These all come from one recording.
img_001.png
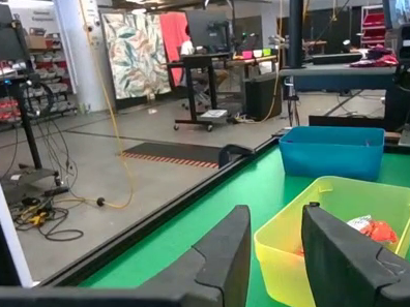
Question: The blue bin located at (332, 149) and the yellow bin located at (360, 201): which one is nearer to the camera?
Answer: yellow bin

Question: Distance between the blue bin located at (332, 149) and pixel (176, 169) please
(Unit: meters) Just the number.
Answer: 2.71

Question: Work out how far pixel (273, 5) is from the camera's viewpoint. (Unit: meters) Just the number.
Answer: 5.15

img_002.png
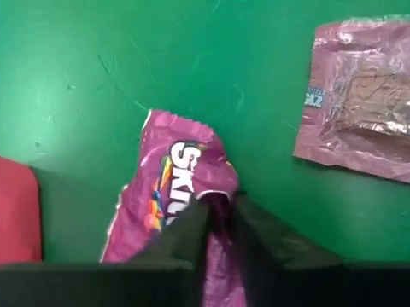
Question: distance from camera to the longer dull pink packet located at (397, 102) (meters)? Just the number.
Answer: 0.10

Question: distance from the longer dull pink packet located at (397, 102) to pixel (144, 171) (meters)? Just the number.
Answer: 0.10

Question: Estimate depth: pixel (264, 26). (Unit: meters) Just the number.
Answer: 0.13

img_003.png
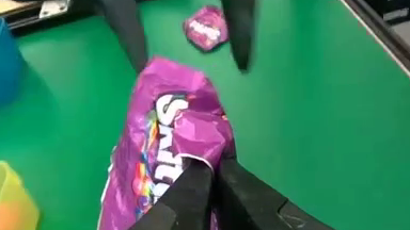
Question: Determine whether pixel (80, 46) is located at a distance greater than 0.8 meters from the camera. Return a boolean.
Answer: false

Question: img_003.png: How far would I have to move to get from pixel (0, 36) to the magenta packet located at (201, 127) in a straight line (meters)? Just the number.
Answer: 0.44

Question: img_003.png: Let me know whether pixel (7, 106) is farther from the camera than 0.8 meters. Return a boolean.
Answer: false

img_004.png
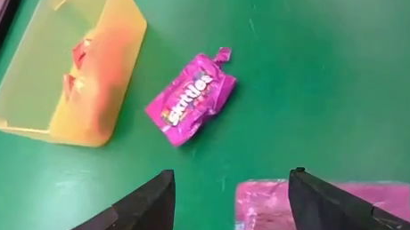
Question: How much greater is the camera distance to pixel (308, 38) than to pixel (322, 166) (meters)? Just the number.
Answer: 0.05

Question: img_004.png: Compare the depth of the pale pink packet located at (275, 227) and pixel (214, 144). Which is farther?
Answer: pixel (214, 144)

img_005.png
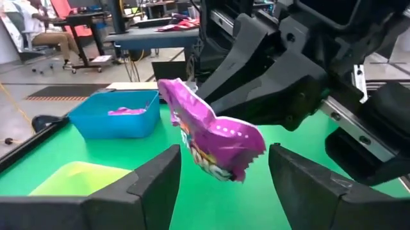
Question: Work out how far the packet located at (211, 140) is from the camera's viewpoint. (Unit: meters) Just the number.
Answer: 0.09

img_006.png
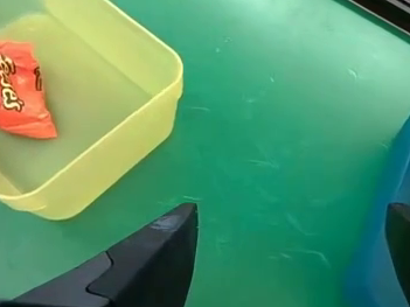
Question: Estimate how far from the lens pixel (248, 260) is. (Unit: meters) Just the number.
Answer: 0.25

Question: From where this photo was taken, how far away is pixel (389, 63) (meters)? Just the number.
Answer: 0.33

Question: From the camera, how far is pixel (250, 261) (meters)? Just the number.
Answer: 0.25

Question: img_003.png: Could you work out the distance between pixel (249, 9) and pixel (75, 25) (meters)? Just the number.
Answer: 0.47

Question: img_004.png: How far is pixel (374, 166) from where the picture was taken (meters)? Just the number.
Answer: 0.19

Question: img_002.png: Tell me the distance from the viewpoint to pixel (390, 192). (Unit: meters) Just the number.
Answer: 0.10

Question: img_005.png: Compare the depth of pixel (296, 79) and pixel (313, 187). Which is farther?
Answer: pixel (296, 79)

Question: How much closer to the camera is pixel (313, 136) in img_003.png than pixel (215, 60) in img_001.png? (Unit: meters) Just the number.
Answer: 4.18

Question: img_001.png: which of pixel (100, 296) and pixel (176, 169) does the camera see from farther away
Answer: pixel (176, 169)

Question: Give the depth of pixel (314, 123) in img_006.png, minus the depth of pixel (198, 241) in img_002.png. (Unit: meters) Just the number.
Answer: 0.23

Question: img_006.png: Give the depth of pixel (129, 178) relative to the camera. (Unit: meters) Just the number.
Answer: 0.28

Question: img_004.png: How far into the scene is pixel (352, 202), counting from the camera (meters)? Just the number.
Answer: 0.08

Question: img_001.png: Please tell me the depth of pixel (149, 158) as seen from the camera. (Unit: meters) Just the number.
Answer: 3.63

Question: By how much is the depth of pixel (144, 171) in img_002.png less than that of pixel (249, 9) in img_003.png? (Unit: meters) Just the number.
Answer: 0.03

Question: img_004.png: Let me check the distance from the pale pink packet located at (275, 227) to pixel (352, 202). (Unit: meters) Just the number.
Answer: 0.13

